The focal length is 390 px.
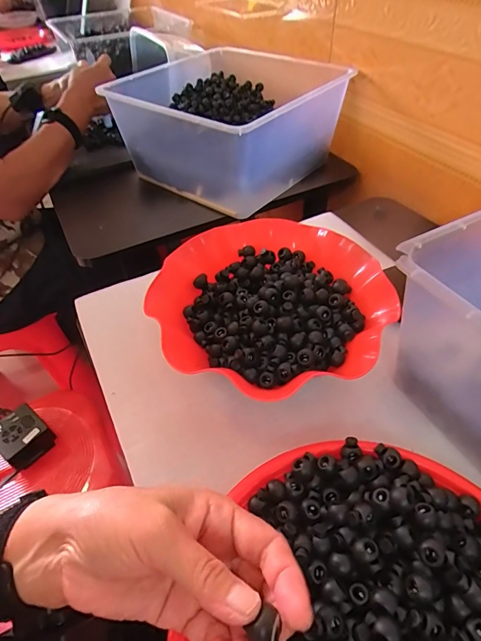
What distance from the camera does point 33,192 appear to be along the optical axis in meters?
0.649

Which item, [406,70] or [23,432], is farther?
[23,432]

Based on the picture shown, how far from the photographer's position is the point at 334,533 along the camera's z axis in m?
0.257

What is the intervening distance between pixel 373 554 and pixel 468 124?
1.675ft

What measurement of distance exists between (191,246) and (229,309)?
0.313 feet

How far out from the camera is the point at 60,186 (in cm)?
66.9

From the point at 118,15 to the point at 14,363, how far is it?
3.654 ft

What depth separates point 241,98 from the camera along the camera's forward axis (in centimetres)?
72.6

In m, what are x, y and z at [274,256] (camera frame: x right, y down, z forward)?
(0.039, -0.073, 0.443)

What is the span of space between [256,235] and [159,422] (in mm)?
236

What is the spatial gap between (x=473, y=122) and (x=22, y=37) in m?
1.465

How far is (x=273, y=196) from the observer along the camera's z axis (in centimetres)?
63.4

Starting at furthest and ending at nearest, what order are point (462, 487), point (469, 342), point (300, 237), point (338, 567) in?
point (300, 237)
point (469, 342)
point (462, 487)
point (338, 567)

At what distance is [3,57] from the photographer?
3.796ft

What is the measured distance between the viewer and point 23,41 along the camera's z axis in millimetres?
1299

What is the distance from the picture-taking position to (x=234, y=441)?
34.2 cm

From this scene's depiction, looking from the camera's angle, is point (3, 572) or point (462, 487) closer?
point (3, 572)

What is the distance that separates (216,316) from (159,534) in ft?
0.773

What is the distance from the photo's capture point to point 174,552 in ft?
0.609

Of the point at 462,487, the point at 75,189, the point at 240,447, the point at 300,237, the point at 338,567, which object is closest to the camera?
the point at 338,567

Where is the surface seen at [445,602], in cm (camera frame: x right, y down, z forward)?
(12.0, 16.5, 22.8)

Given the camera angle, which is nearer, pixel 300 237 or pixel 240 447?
pixel 240 447

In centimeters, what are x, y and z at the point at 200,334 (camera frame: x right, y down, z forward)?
(-3.9, 1.4, 38.6)
